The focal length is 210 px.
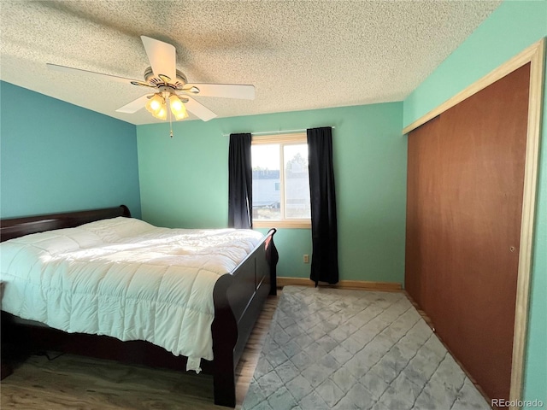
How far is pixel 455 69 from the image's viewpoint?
1650 mm

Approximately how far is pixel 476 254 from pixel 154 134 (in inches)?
161

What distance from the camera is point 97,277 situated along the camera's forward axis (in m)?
1.45

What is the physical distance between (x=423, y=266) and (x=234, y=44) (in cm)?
280

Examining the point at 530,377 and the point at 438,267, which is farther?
the point at 438,267

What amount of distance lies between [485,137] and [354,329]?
1.89 m

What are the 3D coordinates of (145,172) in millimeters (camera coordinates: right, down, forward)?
(-2071, -519, 3412)

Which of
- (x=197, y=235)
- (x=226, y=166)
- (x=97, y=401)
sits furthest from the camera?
(x=226, y=166)

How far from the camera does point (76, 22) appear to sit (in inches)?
51.6

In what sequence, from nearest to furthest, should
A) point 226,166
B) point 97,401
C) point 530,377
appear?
point 530,377, point 97,401, point 226,166

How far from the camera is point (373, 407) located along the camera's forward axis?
1.32 meters

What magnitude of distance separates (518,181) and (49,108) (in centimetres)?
404

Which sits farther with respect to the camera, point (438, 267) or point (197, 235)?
point (197, 235)

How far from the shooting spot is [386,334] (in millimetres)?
1968

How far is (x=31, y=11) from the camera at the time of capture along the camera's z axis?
123 cm

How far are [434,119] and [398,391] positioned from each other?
7.61ft

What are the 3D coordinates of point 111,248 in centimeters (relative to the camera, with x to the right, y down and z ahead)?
(-151, 40, 196)

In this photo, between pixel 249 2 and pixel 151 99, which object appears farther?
pixel 151 99

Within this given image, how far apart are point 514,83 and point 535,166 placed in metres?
0.51

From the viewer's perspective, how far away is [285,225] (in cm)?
308

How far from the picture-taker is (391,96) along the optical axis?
2.54 meters

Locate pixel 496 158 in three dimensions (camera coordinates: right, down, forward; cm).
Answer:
(139, -29, 132)

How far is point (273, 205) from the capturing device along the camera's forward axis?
3.17 m
